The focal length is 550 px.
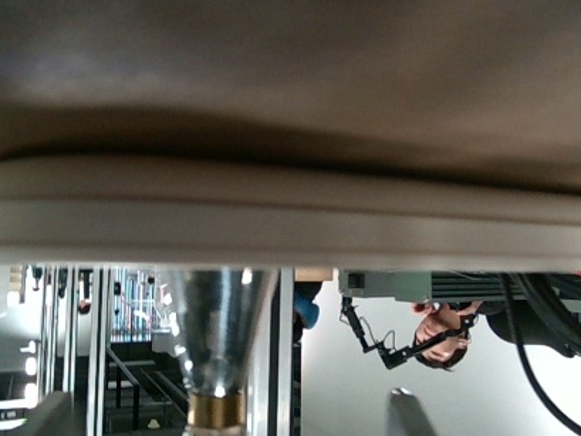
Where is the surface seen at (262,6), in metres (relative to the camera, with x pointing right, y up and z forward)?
(-0.002, 0.015, 0.040)

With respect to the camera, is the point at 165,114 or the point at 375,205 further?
the point at 375,205

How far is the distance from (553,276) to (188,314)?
0.885 feet

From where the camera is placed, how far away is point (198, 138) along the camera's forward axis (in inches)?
2.73

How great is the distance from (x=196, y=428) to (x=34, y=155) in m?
0.09

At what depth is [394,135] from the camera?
7.0 centimetres

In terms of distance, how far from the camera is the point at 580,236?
0.10m

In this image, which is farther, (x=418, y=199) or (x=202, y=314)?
(x=202, y=314)

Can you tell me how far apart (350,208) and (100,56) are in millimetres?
42

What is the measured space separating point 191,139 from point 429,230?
0.129ft

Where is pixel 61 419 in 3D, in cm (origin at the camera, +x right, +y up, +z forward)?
(-5.9, -5.2, 13.8)

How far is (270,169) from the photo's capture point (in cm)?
7.7

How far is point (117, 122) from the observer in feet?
0.21

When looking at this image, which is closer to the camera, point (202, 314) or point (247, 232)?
point (247, 232)

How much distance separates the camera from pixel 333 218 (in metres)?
0.08

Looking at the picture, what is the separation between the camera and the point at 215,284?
0.12 meters

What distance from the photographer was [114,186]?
6.6 centimetres
